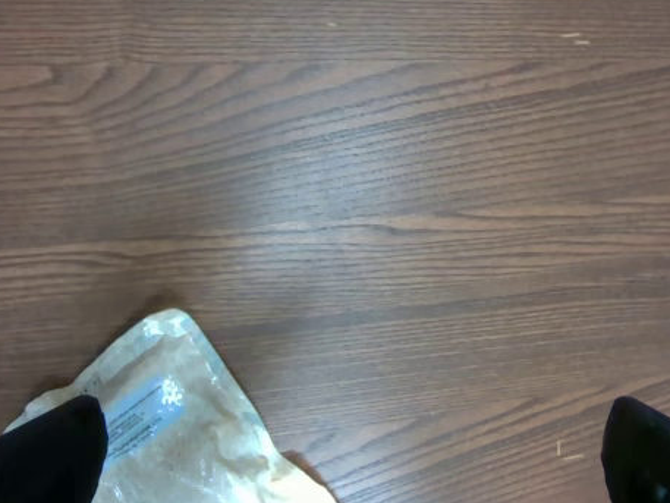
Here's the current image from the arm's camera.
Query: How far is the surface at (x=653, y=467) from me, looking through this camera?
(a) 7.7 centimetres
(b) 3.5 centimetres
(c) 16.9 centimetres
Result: a
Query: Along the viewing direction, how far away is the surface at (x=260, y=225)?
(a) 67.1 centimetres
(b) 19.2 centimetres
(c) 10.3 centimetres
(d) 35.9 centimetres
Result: d
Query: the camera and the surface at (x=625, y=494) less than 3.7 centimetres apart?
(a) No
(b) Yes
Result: a
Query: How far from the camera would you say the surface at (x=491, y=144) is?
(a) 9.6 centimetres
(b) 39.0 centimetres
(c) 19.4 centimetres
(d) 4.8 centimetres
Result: b
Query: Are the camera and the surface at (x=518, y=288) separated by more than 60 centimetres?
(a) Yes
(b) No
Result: b
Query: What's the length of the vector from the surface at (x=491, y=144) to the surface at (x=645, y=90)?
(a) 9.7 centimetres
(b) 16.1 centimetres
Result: b
